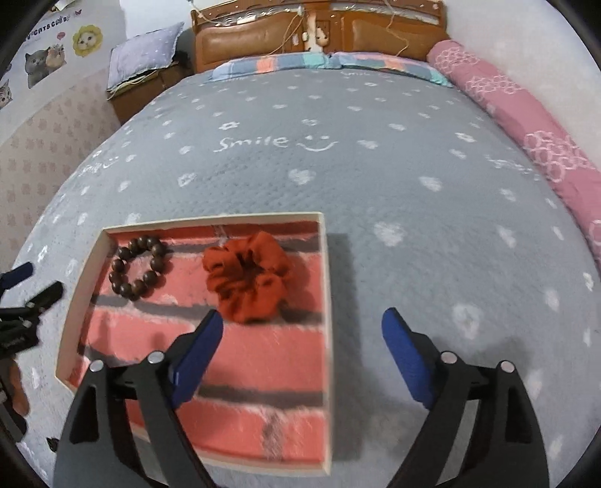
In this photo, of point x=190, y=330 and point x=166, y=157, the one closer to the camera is point x=190, y=330.
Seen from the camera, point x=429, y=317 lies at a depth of 19.6 cm.
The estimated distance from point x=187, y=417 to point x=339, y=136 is 48.7 cm.
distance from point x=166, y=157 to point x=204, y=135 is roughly 10.4 cm
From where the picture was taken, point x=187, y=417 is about 14.9 cm away.
